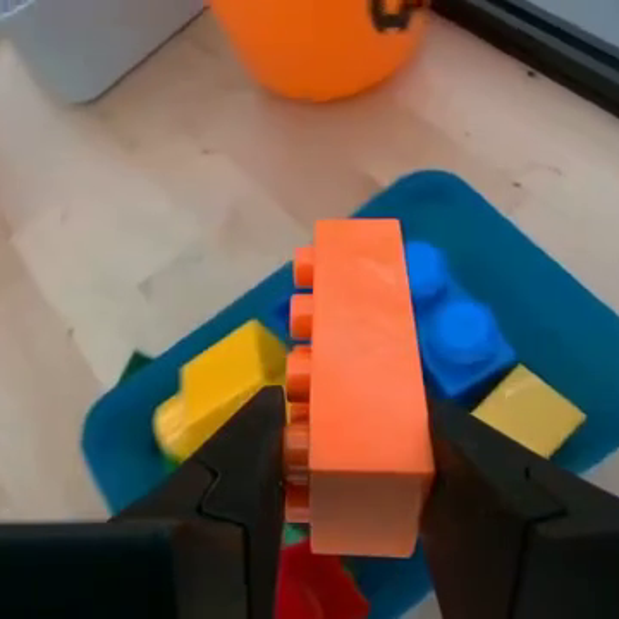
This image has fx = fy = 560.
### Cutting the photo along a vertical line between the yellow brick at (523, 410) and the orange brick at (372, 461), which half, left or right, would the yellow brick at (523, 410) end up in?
right

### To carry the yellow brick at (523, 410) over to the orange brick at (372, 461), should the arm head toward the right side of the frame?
no

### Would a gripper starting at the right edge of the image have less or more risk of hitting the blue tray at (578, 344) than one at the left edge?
more

